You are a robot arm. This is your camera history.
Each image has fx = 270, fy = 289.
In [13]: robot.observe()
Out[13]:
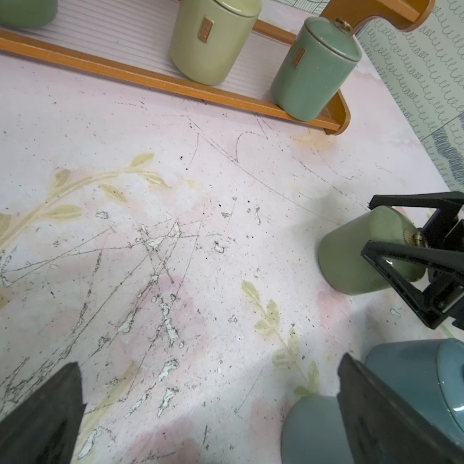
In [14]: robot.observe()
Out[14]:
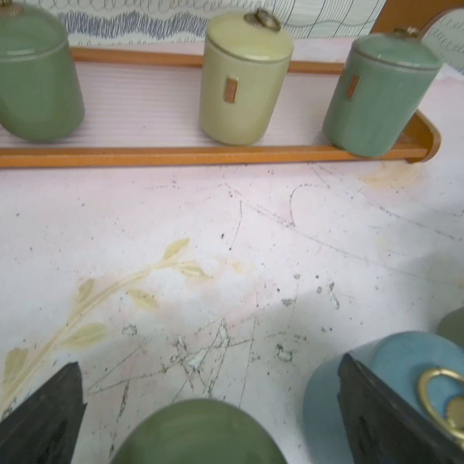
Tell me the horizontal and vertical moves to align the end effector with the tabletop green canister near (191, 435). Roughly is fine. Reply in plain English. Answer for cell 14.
Move 0.01 meters left and 0.02 meters down to align with the tabletop green canister near (191, 435).
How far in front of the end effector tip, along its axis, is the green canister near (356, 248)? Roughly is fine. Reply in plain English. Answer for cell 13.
Roughly 0.17 meters ahead of the tips.
